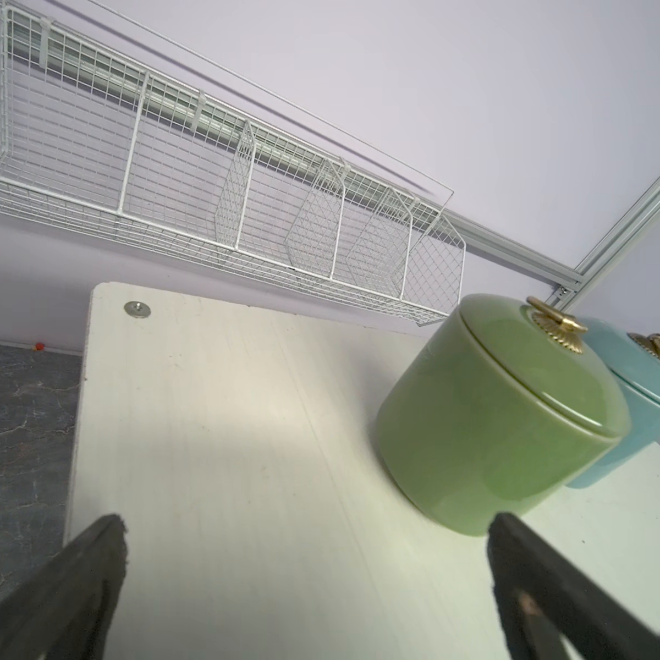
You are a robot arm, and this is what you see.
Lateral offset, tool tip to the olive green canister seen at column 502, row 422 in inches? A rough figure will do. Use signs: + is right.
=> +3
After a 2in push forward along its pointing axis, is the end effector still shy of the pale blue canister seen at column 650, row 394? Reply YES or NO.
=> YES
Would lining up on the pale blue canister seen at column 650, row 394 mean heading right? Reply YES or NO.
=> YES
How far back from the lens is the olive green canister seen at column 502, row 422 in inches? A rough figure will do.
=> 5
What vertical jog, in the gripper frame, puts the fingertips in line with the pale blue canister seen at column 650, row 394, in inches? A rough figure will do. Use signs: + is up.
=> -1
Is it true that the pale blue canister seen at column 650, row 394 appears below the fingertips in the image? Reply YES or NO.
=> NO
